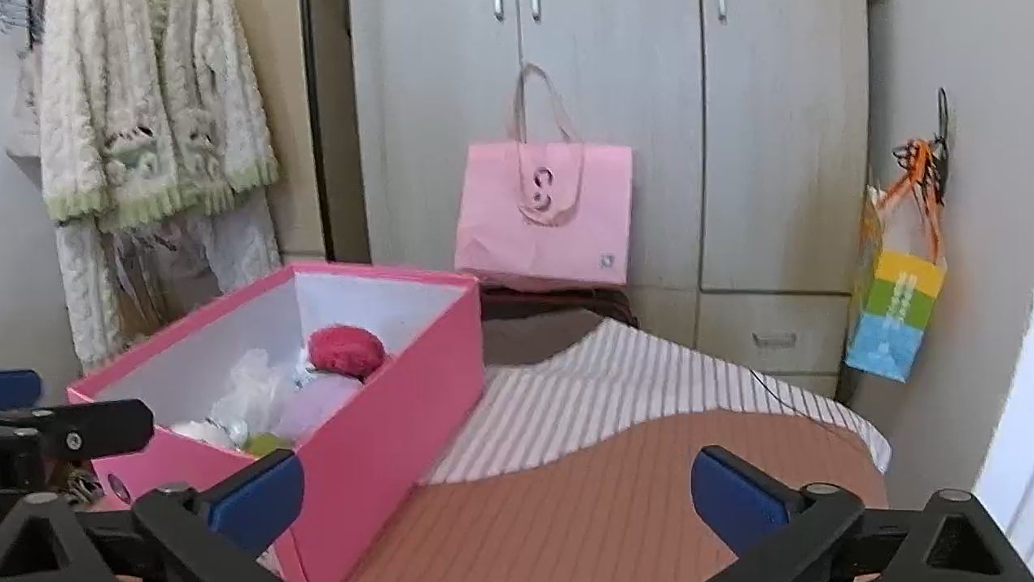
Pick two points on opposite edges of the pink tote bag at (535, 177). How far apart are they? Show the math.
Physical size ≈ 30.9 cm
Edge pixels: (465, 172), (631, 184)
Apparent size = √((631 − 465)² + (184 − 172)²) = 166 px
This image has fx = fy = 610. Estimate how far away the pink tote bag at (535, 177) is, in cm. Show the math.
Depth = focal length × physical size / apparent size = 610 × 30.9 / 166 = 113.5 cm
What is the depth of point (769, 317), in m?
1.188
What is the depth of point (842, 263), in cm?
111.2
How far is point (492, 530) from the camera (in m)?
0.382
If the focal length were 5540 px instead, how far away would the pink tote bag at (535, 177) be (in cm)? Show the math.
Depth = focal length × physical size / apparent size = 5540 × 30.9 / 166 = 1031.2 cm
